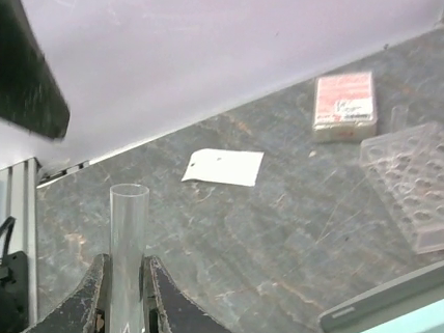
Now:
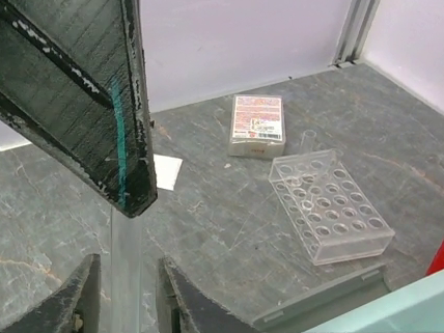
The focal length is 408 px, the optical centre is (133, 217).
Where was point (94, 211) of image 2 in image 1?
[177, 213]
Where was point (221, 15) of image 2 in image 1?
out of view
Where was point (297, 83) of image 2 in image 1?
[393, 52]
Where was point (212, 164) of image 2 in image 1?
[295, 154]
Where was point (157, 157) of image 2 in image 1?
[235, 153]
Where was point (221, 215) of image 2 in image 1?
[306, 207]
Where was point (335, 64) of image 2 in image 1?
out of view
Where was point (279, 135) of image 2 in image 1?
[369, 114]
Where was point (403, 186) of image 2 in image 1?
out of view
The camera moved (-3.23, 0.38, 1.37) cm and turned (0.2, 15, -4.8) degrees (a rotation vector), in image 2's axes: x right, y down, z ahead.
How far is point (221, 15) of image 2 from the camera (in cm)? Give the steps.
Match in image 1: out of view, so can't triangulate
Depth by eye ≈ 61.5 cm
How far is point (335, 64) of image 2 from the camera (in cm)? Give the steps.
Match in image 1: out of view, so can't triangulate
Depth by eye ≈ 71.9 cm
